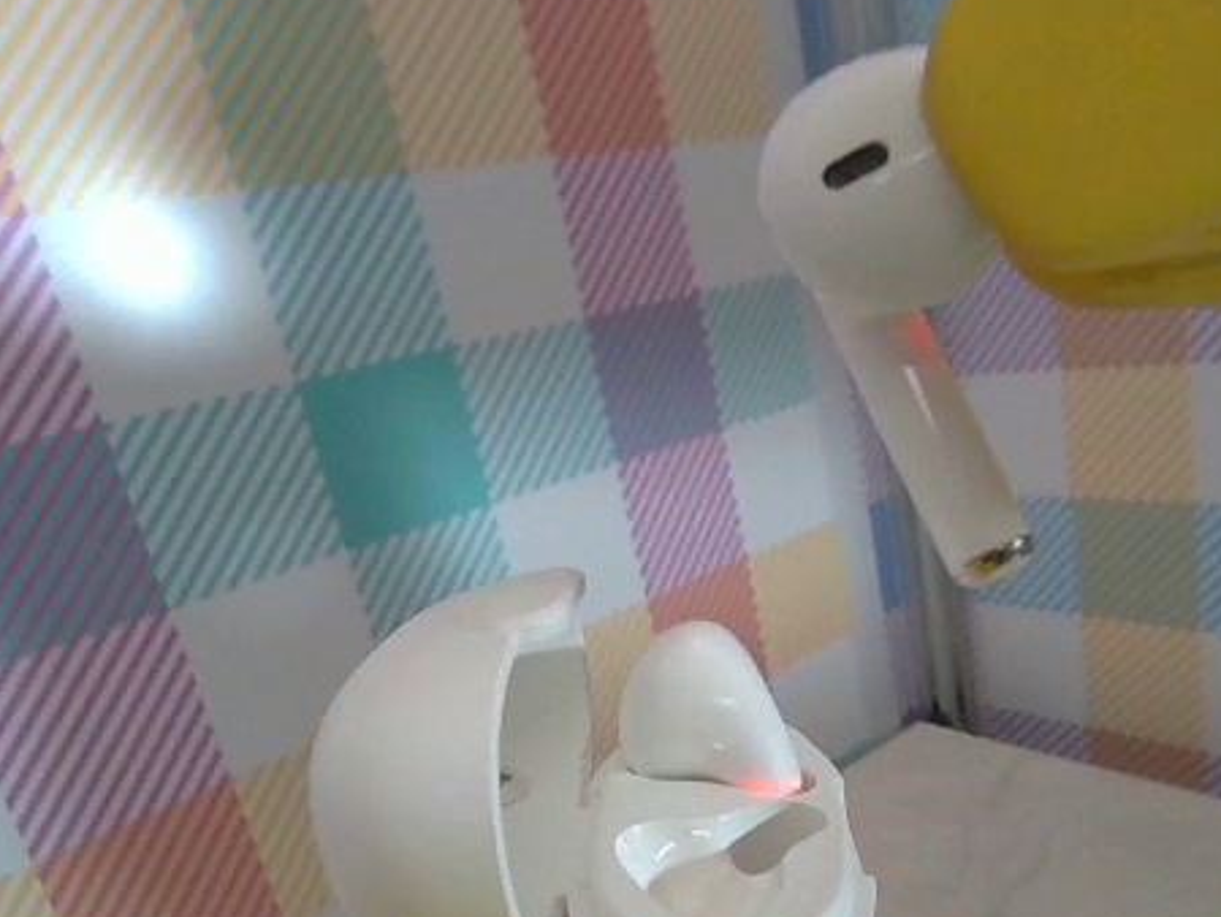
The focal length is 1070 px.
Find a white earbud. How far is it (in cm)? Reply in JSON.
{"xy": [872, 215], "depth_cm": 6.0}
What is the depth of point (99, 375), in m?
0.46
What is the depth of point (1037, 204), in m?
0.06
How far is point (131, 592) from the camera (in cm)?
48.1
